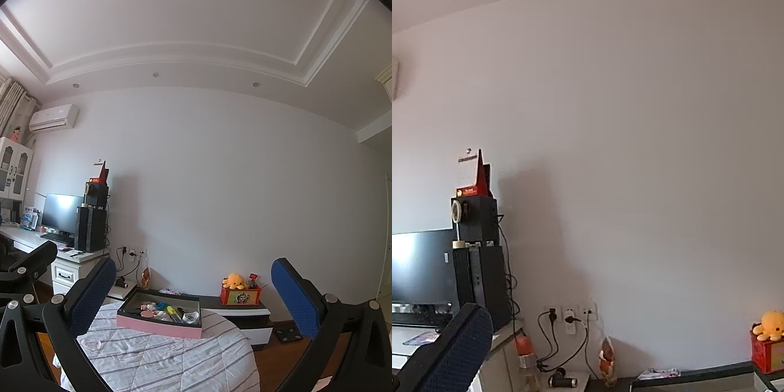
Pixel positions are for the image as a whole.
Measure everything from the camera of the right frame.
What's the distance to the spot at column 773, row 331 from the camera position?
Options: 0.80 metres | 3.36 metres | 1.29 metres | 2.09 metres
1.29 metres
Tell me whether the spot at column 463, row 291 is closer to the camera than the spot at column 526, row 80.
Options: No | Yes
Yes
does the spot at column 711, row 140 exceed 3 metres in distance from the camera
Options: No | Yes
No
what is distance of the spot at column 580, row 354 to the camera
Options: 2.70 metres | 4.65 metres | 8.03 metres | 1.56 metres
1.56 metres
How far away does the spot at column 724, row 218 sit from the point where this was shot?
Options: 6.46 metres | 0.78 metres | 3.19 metres | 1.57 metres
1.57 metres
